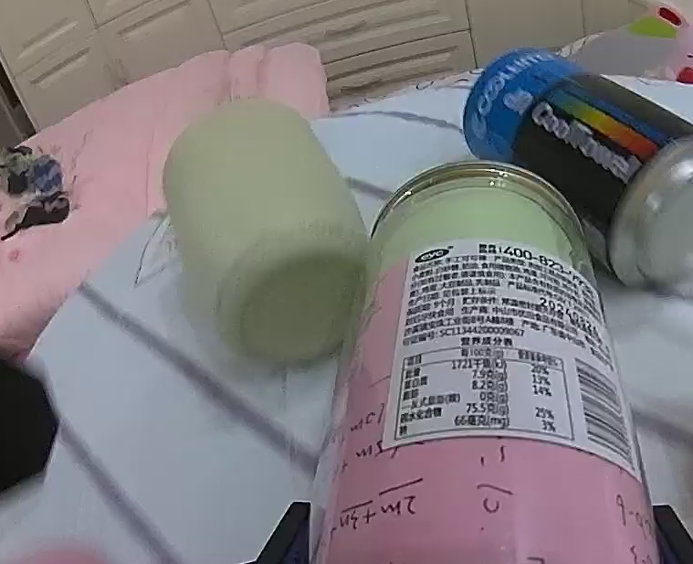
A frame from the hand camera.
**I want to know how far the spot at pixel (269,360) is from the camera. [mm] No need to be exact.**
207 mm.

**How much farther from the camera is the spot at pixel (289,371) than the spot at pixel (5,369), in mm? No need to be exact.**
154 mm.

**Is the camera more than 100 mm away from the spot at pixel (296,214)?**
Yep.

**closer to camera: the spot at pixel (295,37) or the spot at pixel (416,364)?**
The spot at pixel (416,364).

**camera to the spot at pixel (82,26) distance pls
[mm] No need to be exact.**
1645 mm.

